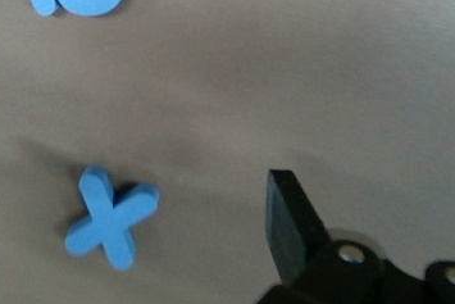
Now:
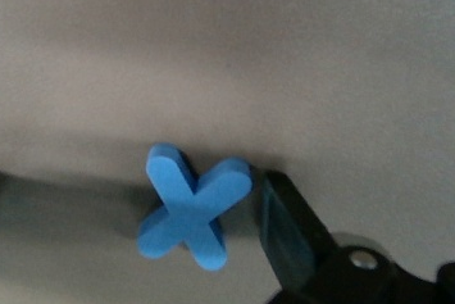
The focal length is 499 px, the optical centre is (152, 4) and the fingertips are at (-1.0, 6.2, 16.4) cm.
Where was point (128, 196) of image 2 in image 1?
[63, 202]
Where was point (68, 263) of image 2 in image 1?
[10, 251]
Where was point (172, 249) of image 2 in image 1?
[91, 249]
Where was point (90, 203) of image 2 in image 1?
[34, 205]
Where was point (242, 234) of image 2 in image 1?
[148, 243]
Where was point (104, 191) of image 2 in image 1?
[46, 197]
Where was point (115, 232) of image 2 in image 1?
[50, 230]
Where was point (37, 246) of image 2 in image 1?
out of view
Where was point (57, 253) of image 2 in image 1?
[3, 242]
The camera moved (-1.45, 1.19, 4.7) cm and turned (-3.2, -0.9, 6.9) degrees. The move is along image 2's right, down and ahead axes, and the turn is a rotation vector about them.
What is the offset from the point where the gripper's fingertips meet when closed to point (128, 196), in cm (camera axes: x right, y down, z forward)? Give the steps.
In image 1: (63, 202)
Lens distortion: small
With the camera's turn undone = (63, 202) rotated by (3.2, 0.9, -6.9) degrees = (95, 179)
Disparity in x = 95 − 128 = -33 px
Pixels from centre = 95 − 152 = -57 px
Depth = (focal length × move right − pixels from centre × move ahead) / disparity = (499 × (-1.45) − (-57) × 4.7) / (-33) = (-723.55 − (-267.9)) / (-33) = -455.65 / (-33) = 13.8 cm
Right of the camera = (x − centre x) × depth / focal length = (128 − 152) × 13.8 / 499 = -0.7 cm
Down from the camera = (y − centre y) × depth / focal length = (196 − 4) × 13.8 / 499 = 5.3 cm
From the fingertips = (right, down, depth) − fingertips = (-0.7, 5.3, 13.8) − (-1.0, 6.2, 16.4) = (0.3, -0.9, -2.6) cm
Between the fingers? maybe
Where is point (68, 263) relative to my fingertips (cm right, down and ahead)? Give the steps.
In image 1: (10, 251)
Lens distortion: small
With the camera's turn undone = (10, 251) rotated by (3.2, 0.9, -6.9) degrees = (50, 231)
Disparity in y = 231 − 263 = -32 px
Pixels from centre = 231 − 4 = 227 px
Depth = (focal length × move down − pixels from centre × move ahead) / disparity = (499 × 1.19 − 227 × 4.7) / (-32) = (593.81 − 1066.9) / (-32) = -473.09 / (-32) = 14.8 cm
Right of the camera = (x − centre x) × depth / focal length = (68 − 152) × 14.8 / 499 = -2.5 cm
Down from the camera = (y − centre y) × depth / focal length = (263 − 4) × 14.8 / 499 = 7.7 cm
From the fingertips = (right, down, depth) − fingertips = (-2.5, 7.7, 14.8) − (-1.0, 6.2, 16.4) = (-1.5, 1.5, -1.6) cm
Between the fingers? maybe
